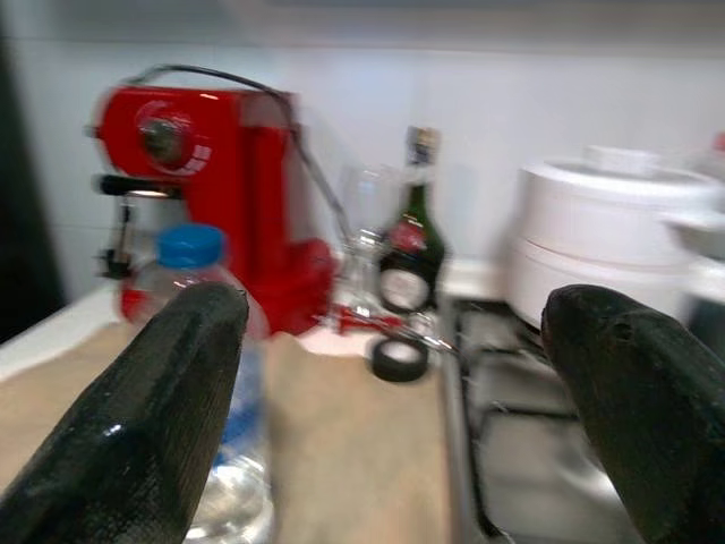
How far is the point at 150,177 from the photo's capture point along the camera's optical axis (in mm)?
499

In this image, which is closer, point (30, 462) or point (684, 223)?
point (30, 462)

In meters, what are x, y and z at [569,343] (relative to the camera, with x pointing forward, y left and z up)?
(0.090, -0.041, -0.015)

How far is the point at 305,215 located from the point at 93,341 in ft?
1.010

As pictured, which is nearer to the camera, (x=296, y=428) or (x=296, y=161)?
(x=296, y=428)

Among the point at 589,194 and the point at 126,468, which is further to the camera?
the point at 589,194

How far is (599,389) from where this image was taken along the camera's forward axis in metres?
0.080

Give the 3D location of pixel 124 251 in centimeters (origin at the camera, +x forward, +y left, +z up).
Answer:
(56.7, 29.6, 1.8)

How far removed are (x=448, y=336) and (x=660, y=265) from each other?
0.228 m

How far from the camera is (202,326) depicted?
0.240 ft

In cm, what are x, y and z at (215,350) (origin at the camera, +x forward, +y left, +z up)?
(7.7, 2.5, -1.4)

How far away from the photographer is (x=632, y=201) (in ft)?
1.361

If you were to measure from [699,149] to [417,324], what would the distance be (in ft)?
1.485

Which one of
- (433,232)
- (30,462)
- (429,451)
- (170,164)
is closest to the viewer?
(30,462)

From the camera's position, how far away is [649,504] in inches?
2.75

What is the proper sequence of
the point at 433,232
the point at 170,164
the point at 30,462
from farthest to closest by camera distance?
the point at 433,232 > the point at 170,164 > the point at 30,462

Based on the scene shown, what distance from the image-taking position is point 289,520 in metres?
0.311

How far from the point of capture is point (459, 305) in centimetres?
62.1

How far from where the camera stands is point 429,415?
0.425 metres

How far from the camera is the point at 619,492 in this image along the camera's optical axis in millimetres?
77

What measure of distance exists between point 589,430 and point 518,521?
0.899 ft

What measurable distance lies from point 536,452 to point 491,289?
31.7 cm
